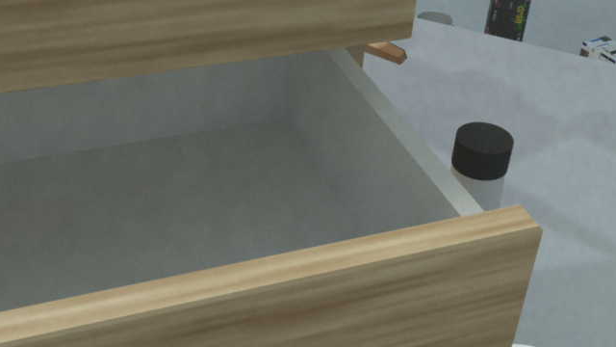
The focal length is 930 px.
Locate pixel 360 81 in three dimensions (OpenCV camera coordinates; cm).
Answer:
(1.9, -3.4, 34.2)

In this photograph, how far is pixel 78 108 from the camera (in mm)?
379

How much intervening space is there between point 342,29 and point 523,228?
8.9 cm

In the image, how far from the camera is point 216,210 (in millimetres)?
364

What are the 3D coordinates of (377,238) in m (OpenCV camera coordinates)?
(0.019, 0.017, 0.250)

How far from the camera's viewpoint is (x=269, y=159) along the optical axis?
0.394 meters

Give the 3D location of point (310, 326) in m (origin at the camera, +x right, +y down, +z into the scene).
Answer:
(0.001, 0.040, 0.246)

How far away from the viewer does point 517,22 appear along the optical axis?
1.709 metres

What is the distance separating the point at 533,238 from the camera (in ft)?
0.851

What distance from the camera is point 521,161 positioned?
88.3cm

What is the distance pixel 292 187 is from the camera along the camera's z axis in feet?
1.245

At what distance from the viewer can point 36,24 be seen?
260 millimetres

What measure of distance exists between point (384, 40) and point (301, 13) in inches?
1.31

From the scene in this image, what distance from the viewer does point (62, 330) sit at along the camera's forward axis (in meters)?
0.215
